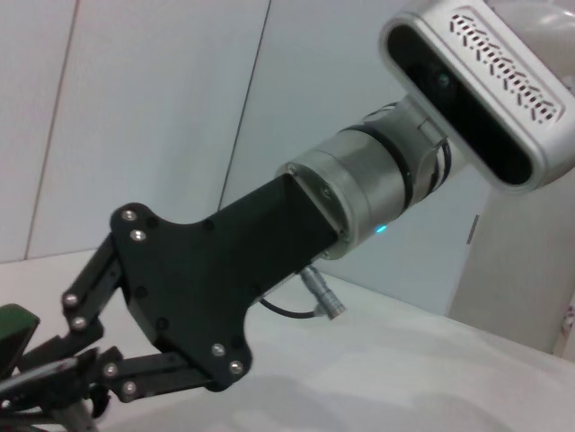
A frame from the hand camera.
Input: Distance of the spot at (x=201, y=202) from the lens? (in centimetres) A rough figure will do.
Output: 83 centimeters
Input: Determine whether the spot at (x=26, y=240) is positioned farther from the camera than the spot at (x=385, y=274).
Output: no
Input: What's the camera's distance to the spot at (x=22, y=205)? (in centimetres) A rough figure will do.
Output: 51 centimeters
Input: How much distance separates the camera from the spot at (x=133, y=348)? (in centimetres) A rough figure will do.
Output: 43 centimeters
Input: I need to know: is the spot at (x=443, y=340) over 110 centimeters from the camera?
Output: no
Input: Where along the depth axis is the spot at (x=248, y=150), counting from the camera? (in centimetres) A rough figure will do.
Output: 86 centimeters
